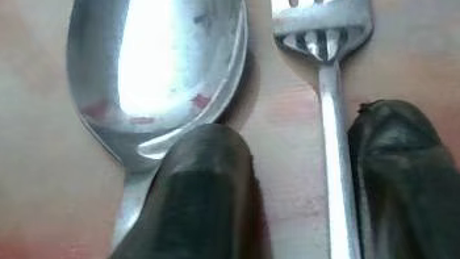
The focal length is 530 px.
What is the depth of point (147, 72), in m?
0.11
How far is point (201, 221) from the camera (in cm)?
7.5
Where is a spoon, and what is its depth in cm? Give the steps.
Position in the image: (159, 28)
Edges: (72, 97), (247, 45)
Size in the image = √((247 - 72)² + (97 - 45)²) = 183 px
Real size ≈ 3.9 cm
Distance from the camera = focal length × real size / size in the image = 530 × 3.9 / 183 = 11.3 cm
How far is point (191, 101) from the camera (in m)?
0.11
